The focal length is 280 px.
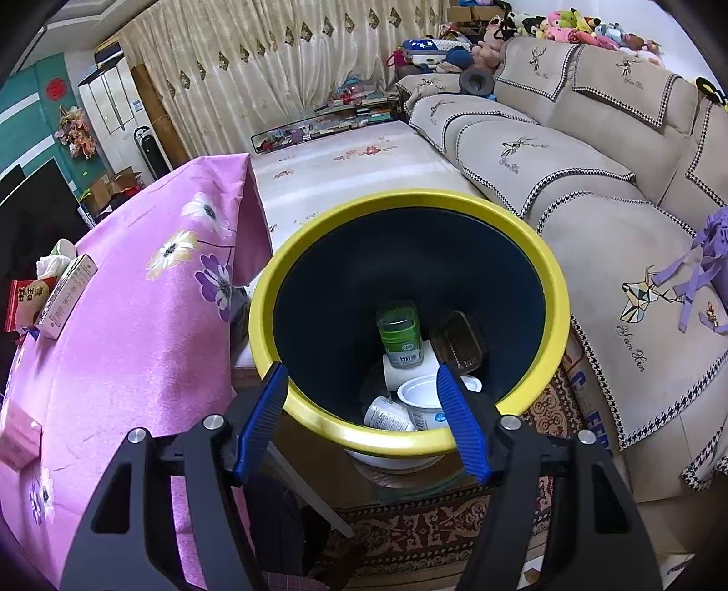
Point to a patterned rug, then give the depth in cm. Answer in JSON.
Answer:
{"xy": [432, 523], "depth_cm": 53.1}

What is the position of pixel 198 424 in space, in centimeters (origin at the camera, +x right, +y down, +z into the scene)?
(-4.8, 3.7, 6.5)

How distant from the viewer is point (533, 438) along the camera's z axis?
0.205 feet

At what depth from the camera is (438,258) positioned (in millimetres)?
282

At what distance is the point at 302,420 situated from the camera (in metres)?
0.138

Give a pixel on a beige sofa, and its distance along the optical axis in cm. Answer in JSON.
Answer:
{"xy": [568, 150], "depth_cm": 67.4}

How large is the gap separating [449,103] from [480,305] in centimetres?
142.1

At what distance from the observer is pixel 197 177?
30.1 centimetres

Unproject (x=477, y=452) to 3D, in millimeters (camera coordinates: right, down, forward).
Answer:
(33, 44, 66)

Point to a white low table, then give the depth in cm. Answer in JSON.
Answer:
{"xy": [341, 163], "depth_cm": 150.3}

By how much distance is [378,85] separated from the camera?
6.635 feet

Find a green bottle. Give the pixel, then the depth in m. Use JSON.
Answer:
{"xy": [400, 334], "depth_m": 0.321}

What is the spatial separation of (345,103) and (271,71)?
821 mm

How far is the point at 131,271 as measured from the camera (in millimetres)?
208

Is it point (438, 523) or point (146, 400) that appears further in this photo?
point (438, 523)

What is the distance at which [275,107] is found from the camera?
84.13 inches

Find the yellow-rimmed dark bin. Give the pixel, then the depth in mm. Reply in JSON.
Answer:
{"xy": [557, 291], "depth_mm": 154}

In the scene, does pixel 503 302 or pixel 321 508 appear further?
pixel 321 508

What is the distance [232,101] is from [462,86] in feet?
6.638

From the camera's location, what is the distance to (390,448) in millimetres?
121

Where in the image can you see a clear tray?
(457,341)

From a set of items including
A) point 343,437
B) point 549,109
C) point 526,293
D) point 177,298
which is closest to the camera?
point 343,437

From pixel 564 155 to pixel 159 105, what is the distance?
10.263 ft
